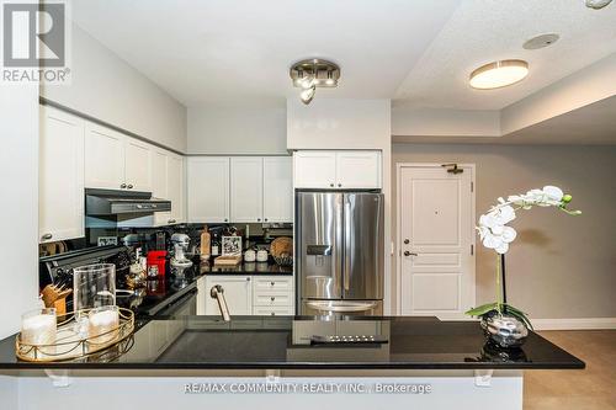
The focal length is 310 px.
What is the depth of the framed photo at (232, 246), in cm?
362.3
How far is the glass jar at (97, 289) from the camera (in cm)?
138.5
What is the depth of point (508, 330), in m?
1.111
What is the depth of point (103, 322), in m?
1.149
